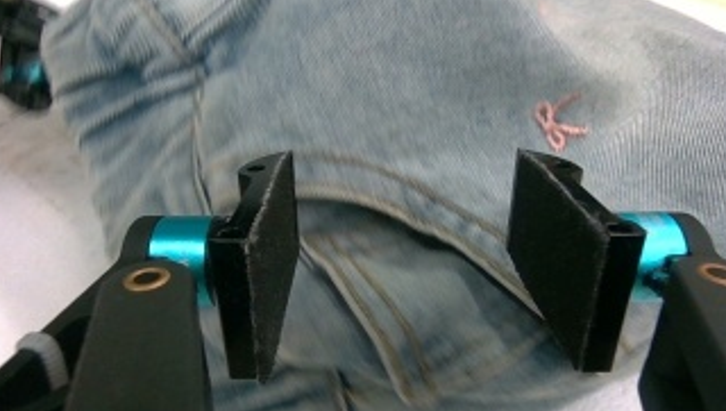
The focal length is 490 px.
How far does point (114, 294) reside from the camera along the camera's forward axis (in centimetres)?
6.8

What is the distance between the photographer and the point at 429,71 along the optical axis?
16.7cm

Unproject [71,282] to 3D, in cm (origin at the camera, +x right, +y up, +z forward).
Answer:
(-11.2, -3.0, 18.9)

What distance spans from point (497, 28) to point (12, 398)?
0.243 meters

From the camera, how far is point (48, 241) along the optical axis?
0.658 feet

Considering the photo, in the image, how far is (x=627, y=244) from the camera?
7.6 centimetres

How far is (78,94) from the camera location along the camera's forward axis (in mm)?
181

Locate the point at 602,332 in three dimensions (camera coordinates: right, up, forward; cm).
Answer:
(3.9, -2.1, 8.0)

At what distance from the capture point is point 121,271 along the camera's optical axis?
0.241 ft

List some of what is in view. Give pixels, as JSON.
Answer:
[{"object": "denim", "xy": [395, 82]}, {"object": "small pink bow", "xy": [550, 123]}]

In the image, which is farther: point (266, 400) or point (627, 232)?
point (266, 400)

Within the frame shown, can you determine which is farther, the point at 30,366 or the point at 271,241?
the point at 271,241

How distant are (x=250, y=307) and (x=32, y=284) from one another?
15.5cm

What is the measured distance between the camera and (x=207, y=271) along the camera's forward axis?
80mm

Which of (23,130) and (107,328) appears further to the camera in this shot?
(23,130)

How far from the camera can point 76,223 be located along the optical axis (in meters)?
0.207

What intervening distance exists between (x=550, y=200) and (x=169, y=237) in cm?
6.9
